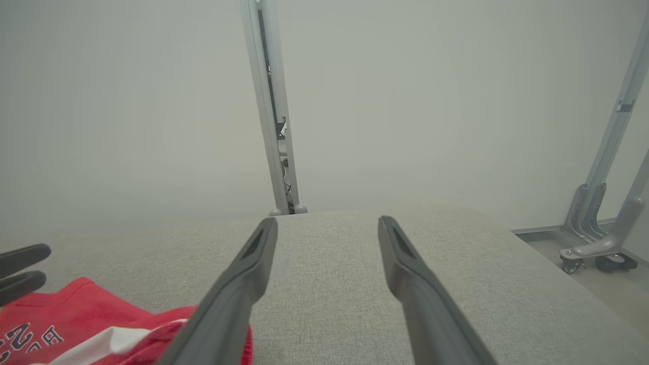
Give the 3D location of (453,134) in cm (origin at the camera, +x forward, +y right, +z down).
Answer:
(70.1, 36.5, -18.9)

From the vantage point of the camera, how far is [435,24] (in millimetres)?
589

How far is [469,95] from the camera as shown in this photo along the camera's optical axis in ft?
2.17

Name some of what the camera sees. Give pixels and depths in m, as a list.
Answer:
- garment (101, 314): 0.230 m

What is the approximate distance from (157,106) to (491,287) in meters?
0.77

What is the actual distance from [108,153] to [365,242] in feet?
2.37

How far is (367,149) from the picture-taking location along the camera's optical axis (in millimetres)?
709

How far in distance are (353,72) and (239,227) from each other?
47.8 cm

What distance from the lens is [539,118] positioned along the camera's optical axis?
0.69m

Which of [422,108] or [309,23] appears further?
[422,108]

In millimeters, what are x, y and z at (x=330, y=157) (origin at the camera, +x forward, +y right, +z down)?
(714, 19, -126)

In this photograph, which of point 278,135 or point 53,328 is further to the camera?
point 278,135

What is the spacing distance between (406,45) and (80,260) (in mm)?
775

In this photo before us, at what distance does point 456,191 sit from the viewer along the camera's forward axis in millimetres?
776

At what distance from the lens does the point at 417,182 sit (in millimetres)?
758

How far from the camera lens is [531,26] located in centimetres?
59.6

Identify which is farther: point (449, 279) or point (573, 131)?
point (573, 131)

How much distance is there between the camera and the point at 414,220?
0.41 meters
